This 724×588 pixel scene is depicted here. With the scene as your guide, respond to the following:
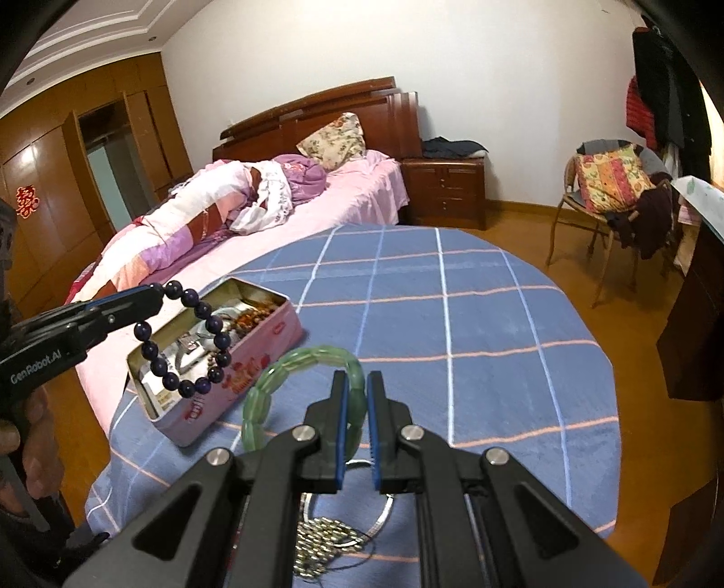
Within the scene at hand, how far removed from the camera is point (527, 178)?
157.9 cm

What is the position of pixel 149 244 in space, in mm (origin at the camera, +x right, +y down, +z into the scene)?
(-792, -255, 845)

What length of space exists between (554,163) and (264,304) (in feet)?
7.03

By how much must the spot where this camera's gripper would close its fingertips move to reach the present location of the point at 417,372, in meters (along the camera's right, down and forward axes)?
(0.058, 0.021, 0.116)

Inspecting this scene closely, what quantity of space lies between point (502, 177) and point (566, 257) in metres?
0.81

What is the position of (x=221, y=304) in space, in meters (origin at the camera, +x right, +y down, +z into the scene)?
(-0.195, -0.008, 0.381)

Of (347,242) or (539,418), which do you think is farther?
(347,242)

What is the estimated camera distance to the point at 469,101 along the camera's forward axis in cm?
138.6

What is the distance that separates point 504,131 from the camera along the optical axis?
1433 millimetres

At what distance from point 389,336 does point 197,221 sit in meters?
1.01

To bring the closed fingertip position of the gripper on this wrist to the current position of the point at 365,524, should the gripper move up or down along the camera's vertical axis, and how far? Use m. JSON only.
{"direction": "down", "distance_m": 0.111}

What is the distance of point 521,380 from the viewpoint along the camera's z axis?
0.666ft

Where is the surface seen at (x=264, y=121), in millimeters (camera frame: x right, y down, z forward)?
(-768, -1628, 1920)

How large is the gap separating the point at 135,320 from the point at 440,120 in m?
2.12

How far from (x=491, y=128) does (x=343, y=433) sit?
83.96 inches

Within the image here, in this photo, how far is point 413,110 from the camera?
4.693 feet

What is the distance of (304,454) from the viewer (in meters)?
0.07

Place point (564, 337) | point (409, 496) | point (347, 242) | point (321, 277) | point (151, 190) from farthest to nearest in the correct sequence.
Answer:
point (151, 190)
point (347, 242)
point (321, 277)
point (564, 337)
point (409, 496)

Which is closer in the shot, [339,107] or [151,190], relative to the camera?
[339,107]

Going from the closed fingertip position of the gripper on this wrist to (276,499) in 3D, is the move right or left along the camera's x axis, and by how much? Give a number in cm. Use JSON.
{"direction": "left", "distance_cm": 1.9}

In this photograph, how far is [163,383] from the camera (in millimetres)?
157

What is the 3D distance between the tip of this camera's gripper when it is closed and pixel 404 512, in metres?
0.11

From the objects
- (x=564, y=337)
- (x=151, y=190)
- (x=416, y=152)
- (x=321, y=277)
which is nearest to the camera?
(x=564, y=337)

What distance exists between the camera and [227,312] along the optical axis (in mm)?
359

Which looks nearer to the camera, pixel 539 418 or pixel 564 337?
pixel 539 418

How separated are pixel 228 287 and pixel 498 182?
2.04m

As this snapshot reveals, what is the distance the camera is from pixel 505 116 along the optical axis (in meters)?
1.35
